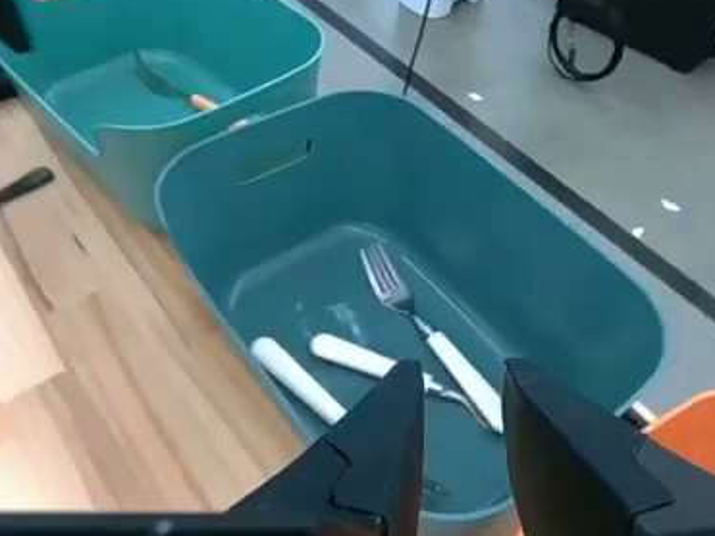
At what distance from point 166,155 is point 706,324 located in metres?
1.51

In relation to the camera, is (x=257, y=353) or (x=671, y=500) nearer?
(x=671, y=500)

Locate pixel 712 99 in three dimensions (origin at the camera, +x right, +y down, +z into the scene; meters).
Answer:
(1.279, -0.608, 2.143)

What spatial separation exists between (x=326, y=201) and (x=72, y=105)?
0.933 feet

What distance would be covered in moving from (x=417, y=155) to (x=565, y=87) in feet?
6.34

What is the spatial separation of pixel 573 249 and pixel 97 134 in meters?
0.31

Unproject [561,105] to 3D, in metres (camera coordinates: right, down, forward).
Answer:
(0.702, -0.557, 2.089)

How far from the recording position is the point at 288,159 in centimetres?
43.6

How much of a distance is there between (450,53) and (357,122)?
1982 millimetres

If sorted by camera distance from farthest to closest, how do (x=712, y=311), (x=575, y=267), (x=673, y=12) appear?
(x=673, y=12)
(x=712, y=311)
(x=575, y=267)

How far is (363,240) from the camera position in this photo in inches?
19.62

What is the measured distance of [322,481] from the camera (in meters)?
0.06

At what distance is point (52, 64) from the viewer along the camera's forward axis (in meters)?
0.59

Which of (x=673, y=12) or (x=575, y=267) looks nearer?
(x=575, y=267)

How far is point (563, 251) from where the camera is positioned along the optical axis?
1.193ft

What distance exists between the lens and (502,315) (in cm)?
42.9

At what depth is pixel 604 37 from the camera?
2.31 meters

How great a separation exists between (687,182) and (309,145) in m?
1.79

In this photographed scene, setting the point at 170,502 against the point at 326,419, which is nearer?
the point at 170,502

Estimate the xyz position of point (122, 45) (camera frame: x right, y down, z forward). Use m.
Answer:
(-0.227, -0.217, 0.629)

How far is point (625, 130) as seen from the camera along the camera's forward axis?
6.610 feet

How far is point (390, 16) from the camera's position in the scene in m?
2.41

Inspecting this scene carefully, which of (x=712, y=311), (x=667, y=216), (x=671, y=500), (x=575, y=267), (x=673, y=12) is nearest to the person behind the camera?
(x=671, y=500)
